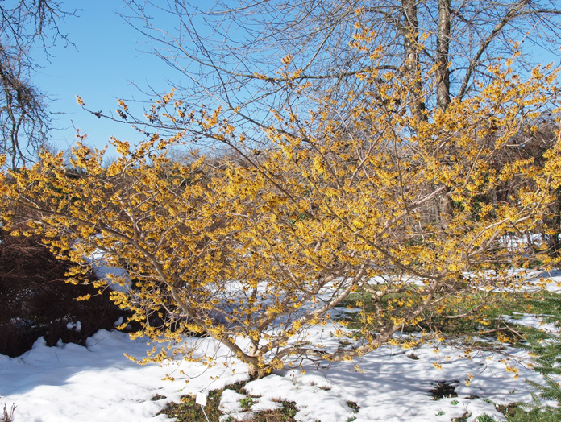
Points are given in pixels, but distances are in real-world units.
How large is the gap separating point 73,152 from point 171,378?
220cm

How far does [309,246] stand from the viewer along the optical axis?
3.94m

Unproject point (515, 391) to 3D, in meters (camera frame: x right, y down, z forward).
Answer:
(2.31, 1.78, 4.11)

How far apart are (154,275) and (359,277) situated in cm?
196

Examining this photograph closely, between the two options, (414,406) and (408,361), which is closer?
(414,406)

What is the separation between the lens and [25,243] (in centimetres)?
526

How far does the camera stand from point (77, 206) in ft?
12.6

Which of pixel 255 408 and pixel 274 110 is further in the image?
pixel 255 408

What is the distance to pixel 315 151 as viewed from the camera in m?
3.78

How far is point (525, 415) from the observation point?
77.6 inches

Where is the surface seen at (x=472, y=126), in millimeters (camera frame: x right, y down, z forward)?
(1604, -703, 3485)

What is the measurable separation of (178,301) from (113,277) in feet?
2.81

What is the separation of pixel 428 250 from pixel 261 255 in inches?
53.8

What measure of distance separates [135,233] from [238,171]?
99 centimetres

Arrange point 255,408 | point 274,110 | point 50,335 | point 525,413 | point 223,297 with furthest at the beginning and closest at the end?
point 50,335
point 223,297
point 255,408
point 274,110
point 525,413

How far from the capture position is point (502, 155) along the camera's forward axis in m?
7.49

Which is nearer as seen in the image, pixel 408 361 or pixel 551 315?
pixel 551 315

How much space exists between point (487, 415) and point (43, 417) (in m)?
3.93

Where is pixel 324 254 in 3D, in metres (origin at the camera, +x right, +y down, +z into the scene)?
(0.37, 0.37, 3.53)

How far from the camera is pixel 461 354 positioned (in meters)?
5.04

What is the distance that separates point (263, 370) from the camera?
4467 mm

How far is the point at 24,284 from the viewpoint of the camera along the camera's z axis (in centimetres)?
525

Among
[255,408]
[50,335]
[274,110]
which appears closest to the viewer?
[274,110]
